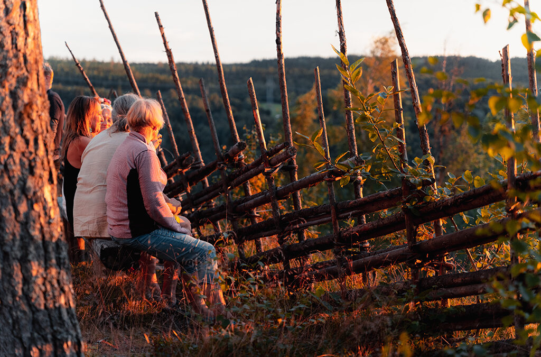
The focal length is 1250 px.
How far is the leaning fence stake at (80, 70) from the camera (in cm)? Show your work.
Edges: (64, 42), (97, 98)
Actual size ≈ 44.4 cm
Size in pixels = √((97 − 64)² + (98 − 42)²) = 65 px
Distance = focal length × actual size ÷ size in pixels = 1250 × 44.4 ÷ 65 = 853.8 cm
